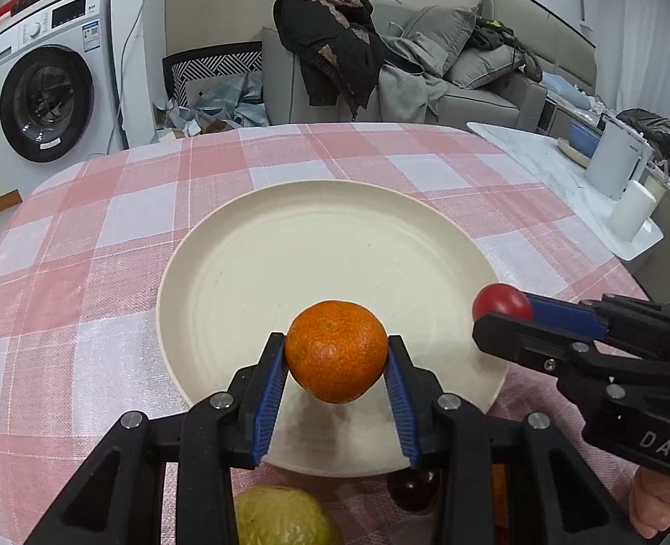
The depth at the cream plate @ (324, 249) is 20.8 cm.
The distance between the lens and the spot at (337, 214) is 22.8 cm.
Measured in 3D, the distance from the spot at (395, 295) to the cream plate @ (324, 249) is 5.7 cm.
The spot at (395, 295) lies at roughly 18.8 cm from the camera.
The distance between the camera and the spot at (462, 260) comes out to 19.5 cm.
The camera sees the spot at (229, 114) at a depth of 126.8 cm.
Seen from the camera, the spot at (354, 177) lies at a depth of 28.5 cm.
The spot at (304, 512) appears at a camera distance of 7.7 cm.
